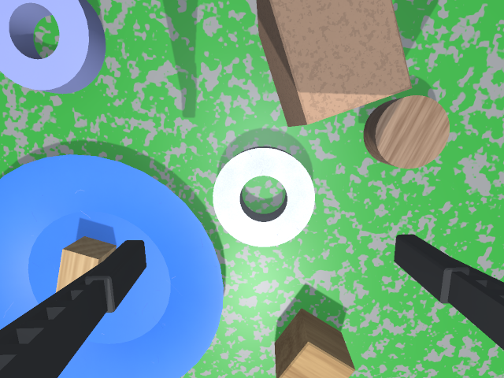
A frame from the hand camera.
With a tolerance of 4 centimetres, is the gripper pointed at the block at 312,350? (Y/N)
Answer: N.
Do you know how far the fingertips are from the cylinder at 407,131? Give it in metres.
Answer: 0.120 metres.
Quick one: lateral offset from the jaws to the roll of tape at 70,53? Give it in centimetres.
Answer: Left: 11.9 centimetres.
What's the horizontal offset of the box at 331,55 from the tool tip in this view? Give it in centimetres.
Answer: Right: 2.0 centimetres.
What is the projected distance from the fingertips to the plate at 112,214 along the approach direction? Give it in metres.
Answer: 0.096 metres.
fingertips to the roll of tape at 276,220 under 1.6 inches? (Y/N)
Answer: N.
